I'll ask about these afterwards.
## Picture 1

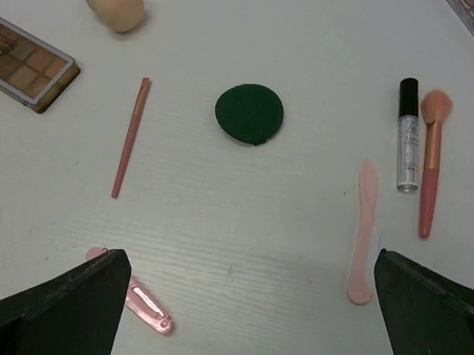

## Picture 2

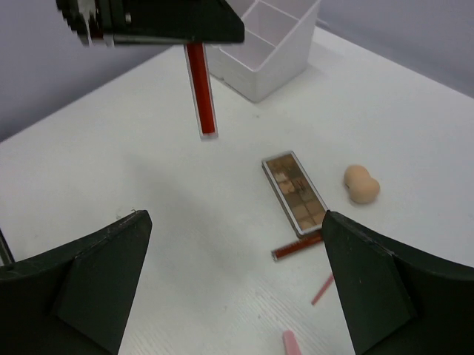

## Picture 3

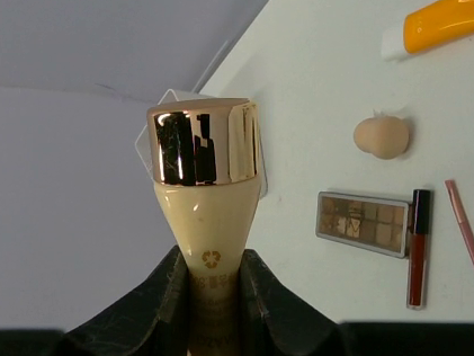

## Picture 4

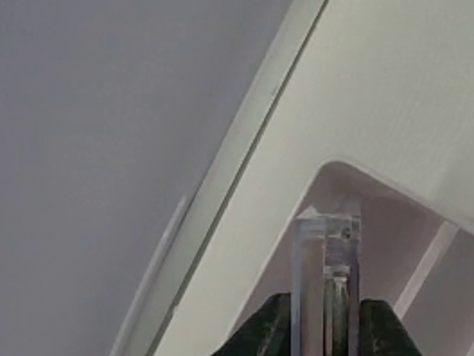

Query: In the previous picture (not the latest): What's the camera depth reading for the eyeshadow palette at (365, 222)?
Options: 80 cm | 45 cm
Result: 45 cm
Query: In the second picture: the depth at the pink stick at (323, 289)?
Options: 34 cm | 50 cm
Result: 34 cm
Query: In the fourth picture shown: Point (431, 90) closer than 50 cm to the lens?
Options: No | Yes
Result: Yes
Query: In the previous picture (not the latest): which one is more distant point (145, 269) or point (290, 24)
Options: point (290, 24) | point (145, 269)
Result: point (145, 269)
